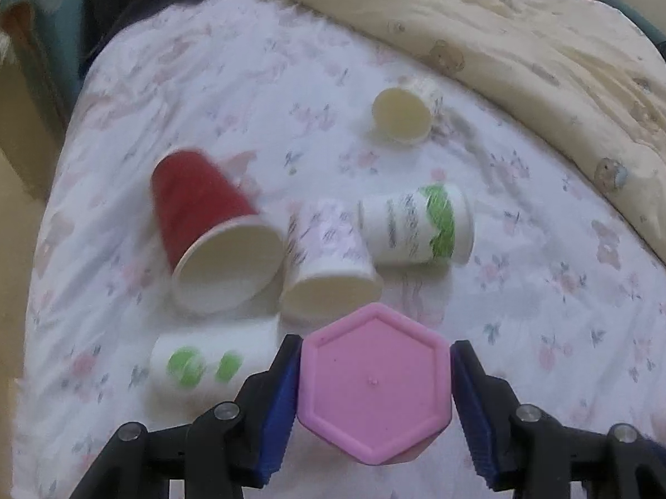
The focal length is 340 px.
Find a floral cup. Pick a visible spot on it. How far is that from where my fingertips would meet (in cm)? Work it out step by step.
Where the fingertips would meet: at (376, 350), depth ≈ 13.1 cm
Floral cup: at (327, 259), depth ≈ 21.4 cm
Forward = object depth - fingertip depth = 21.4 - 13.1 = 8.3 cm
Right of the fingertips ≈ -3.1 cm
Down from the fingertips ≈ -3.5 cm
Straight-line distance = sqrt(forward^2 + right^2 + down^2) = sqrt(8.3^2 + (-3.1)^2 + (-3.5)^2) = 9.5 cm
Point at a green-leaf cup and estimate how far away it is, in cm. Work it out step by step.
Position in the image: (417, 231)
Edge pixels: (360, 229), (474, 222)
Span in the image = sqrt((474 - 360)^2 + (229 - 222)^2) = 114 px
Real span ≈ 8.6 cm
Depth = focal length * real span / span in the image = 340 * 8.6 / 114 = 25.6 cm
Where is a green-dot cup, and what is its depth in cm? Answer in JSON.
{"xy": [202, 365], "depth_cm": 16.9}
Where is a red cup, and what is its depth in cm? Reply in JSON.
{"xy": [208, 231], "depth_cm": 18.3}
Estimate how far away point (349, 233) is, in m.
0.236
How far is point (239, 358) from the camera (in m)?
0.173
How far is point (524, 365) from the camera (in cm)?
27.2
